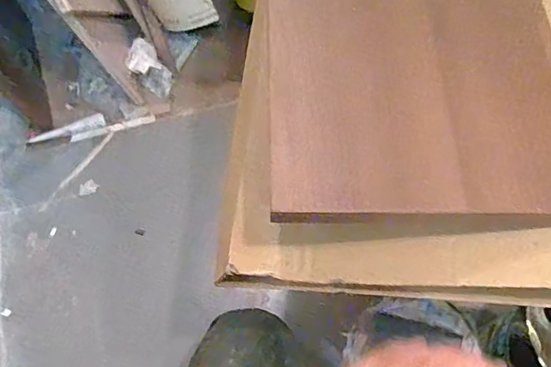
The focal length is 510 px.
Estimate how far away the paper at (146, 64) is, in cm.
112.0
